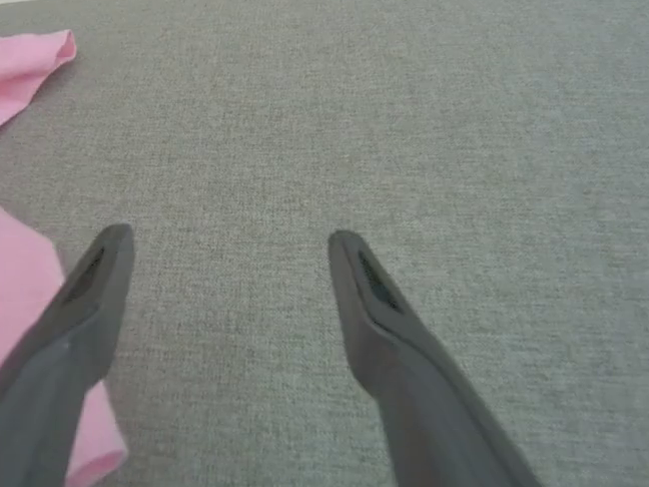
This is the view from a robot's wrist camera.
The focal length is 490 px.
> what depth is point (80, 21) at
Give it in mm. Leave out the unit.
275
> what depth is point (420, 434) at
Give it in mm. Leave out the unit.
78
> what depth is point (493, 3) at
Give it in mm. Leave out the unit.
269
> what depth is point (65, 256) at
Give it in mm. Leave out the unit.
172
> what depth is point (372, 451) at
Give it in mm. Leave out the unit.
143
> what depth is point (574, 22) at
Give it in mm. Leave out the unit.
255
